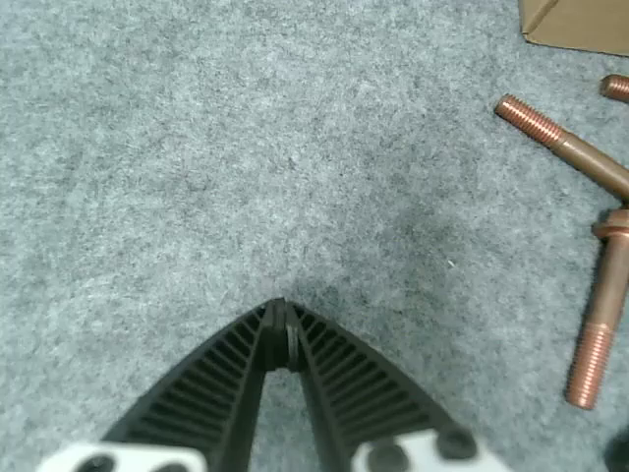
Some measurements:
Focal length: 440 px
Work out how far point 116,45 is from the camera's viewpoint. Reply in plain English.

Point 116,45 sits 167 mm from the camera.

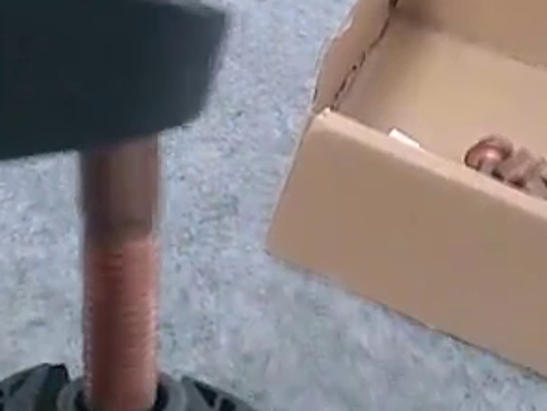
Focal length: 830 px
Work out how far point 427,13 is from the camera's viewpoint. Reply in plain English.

Point 427,13 sits 426 mm from the camera.

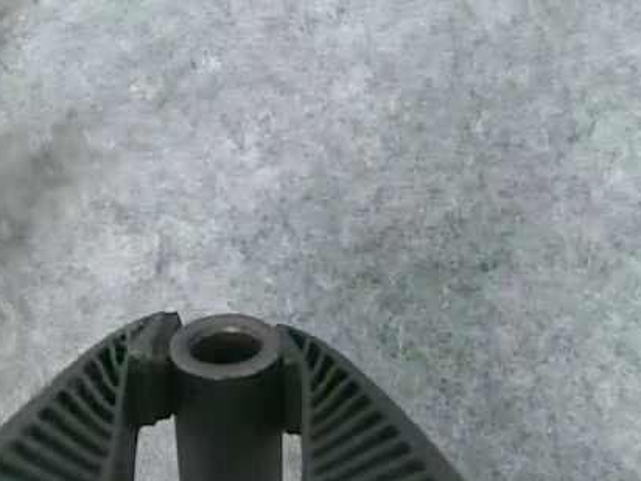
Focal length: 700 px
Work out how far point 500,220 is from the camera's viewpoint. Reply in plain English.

Point 500,220 sits 235 mm from the camera.

